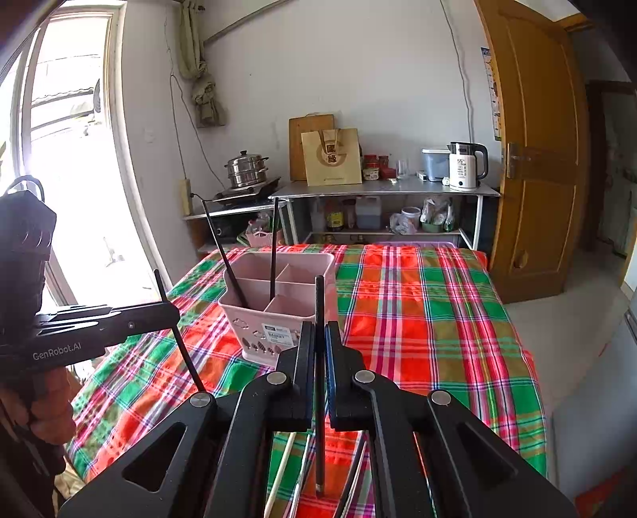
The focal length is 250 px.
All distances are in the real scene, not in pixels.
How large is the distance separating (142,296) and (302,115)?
2057mm

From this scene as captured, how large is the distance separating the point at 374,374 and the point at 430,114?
5.369 feet

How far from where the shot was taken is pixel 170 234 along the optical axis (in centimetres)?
133.7

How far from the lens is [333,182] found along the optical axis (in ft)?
4.321

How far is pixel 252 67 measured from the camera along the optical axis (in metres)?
1.257

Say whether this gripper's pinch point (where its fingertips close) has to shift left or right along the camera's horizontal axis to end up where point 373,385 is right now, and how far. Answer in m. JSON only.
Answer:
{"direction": "right", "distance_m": 0.018}

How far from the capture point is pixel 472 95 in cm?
102.3

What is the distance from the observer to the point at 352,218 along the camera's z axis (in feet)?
5.080

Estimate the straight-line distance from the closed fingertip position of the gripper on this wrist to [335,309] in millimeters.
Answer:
208

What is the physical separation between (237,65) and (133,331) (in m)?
1.939

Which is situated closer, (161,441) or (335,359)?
(161,441)

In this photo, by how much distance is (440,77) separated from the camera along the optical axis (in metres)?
1.030

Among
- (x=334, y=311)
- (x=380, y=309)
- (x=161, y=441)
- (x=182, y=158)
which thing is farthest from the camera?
(x=182, y=158)

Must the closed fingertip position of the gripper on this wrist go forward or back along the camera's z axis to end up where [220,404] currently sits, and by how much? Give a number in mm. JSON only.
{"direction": "back", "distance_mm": 60}

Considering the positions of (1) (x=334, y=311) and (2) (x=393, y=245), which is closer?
(1) (x=334, y=311)

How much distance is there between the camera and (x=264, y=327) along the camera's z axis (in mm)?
299

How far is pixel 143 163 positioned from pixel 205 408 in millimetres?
1530

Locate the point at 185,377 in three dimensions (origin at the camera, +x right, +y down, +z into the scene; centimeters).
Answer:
(-21.1, 17.7, 32.4)

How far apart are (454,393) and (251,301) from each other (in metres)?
0.310

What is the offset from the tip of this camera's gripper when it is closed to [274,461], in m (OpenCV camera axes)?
(-0.048, 0.182, 0.080)

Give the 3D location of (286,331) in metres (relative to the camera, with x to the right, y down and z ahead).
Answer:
(-0.036, 0.078, 0.288)

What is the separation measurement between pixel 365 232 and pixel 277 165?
76.8cm

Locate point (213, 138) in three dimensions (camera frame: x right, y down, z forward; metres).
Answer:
(-0.784, -0.972, 1.554)

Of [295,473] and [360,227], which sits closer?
[295,473]

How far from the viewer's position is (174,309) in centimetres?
15.0

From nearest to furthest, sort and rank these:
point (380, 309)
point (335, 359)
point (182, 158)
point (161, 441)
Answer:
point (161, 441), point (335, 359), point (380, 309), point (182, 158)

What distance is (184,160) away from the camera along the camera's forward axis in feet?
4.412
